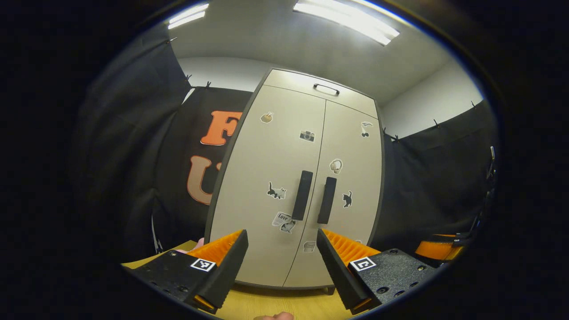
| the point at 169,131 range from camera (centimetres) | 68.9 |
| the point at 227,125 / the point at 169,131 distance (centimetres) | 41.9 |
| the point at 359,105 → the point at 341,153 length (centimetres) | 28.6 |
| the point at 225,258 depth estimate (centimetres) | 8.0 |
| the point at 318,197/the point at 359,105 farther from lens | point at 359,105 |
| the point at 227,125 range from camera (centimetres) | 87.0 |
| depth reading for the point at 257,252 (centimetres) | 31.2 |
